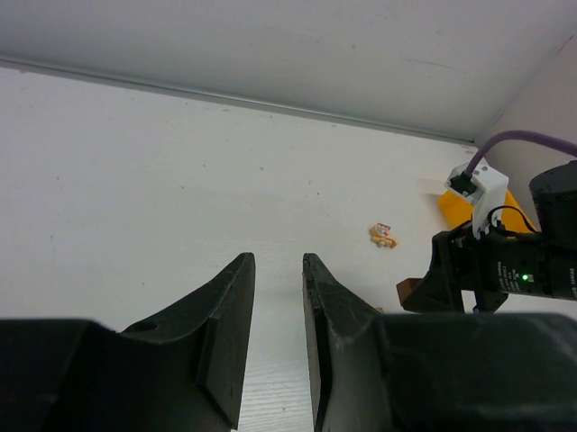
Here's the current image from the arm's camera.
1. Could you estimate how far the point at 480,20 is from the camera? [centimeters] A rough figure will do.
about 70 centimeters
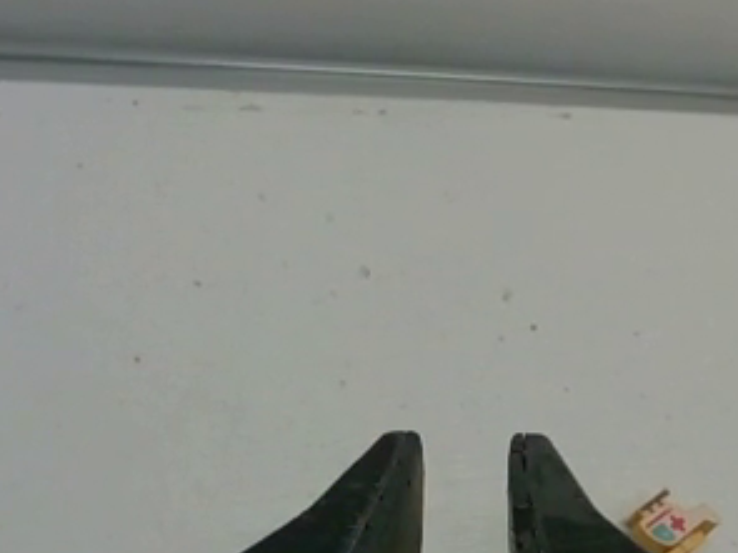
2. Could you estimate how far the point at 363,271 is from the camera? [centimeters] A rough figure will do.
about 58 centimeters
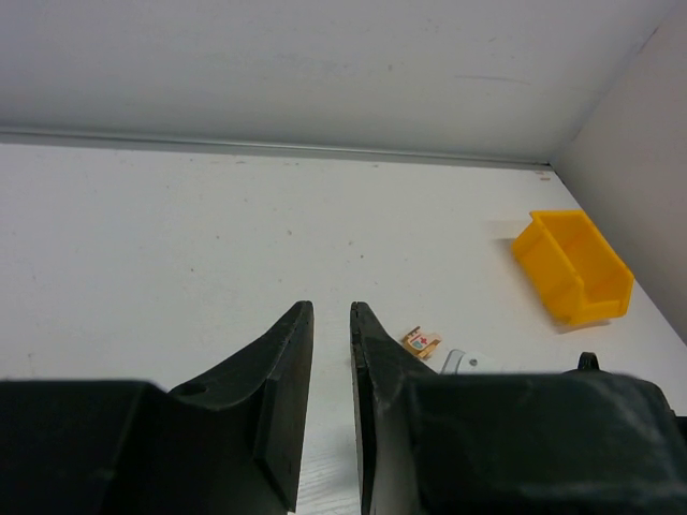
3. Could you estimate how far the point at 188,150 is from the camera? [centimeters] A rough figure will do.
about 62 centimeters
